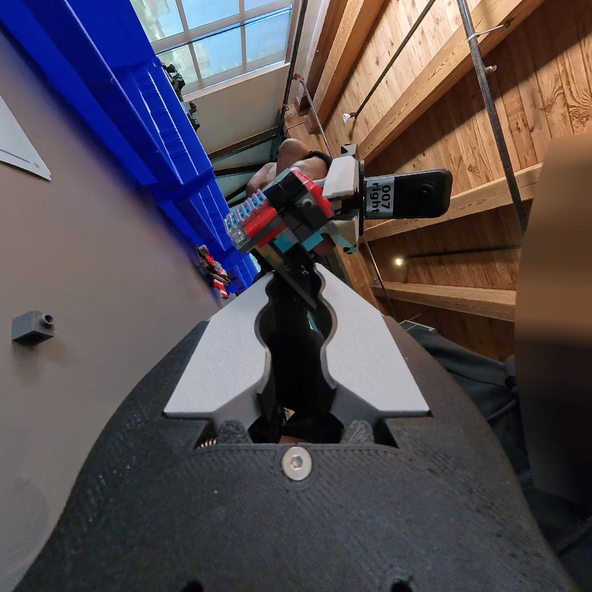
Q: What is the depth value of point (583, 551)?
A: 18.4 cm
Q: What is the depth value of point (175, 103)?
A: 40.6 cm
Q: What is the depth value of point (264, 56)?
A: 363.0 cm
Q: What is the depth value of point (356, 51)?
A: 328.0 cm
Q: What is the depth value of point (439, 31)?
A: 234.4 cm
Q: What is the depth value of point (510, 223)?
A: 252.8 cm
